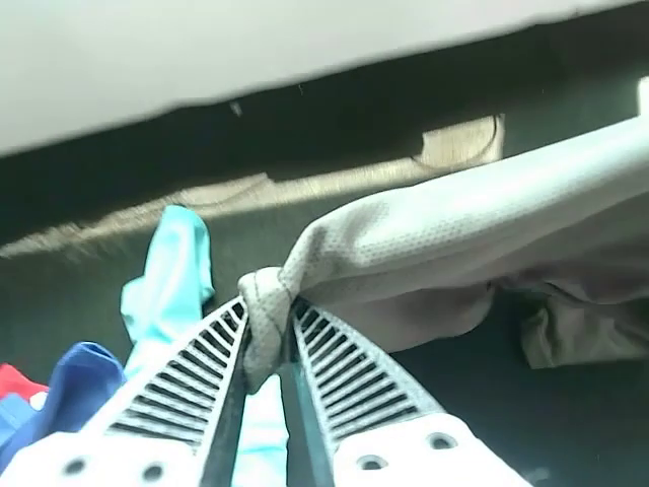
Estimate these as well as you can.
Going by depth from the camera, is the surface at (519, 59) the nearer one relative to the red shirt near (12, 384)?
No.
How far into the scene is the surface at (218, 367), counting from the camera? Report lengths in meters.
0.100 metres.
Between the surface at (475, 97) and the surface at (341, 273), what's closest to the camera?
The surface at (341, 273).
The surface at (510, 143) — depth? Report lengths in meters.
0.431 metres.
Estimate how far from the lens the surface at (497, 423) is. Report lengths in meters.
0.333 metres.
What's the camera's distance to the surface at (343, 407)? Report lengths in meters.
0.089 metres.
How far are the red shirt near (12, 384) and the surface at (341, 273) from each other? Report lengths in meters.
0.339 metres.
